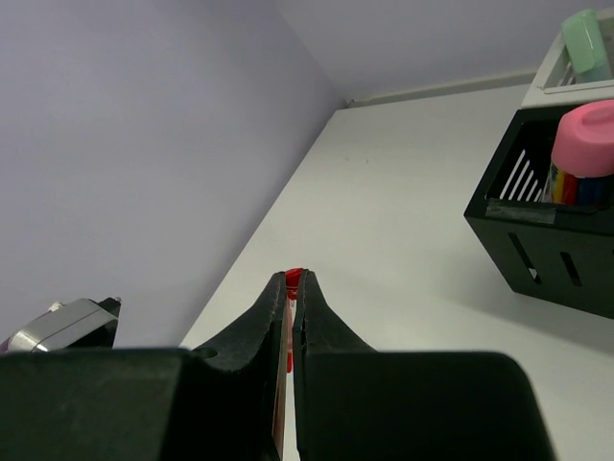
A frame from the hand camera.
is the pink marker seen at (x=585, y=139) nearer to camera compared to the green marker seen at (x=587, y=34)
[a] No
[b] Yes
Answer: [b]
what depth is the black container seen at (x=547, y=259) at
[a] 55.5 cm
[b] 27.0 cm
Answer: [b]
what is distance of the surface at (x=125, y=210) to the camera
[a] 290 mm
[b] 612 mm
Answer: [b]
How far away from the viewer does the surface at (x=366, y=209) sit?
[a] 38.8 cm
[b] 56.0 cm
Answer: [b]
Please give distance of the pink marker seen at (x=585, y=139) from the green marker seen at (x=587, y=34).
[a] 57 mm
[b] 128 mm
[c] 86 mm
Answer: [b]
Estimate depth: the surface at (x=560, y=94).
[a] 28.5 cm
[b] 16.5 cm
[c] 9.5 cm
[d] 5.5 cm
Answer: [a]
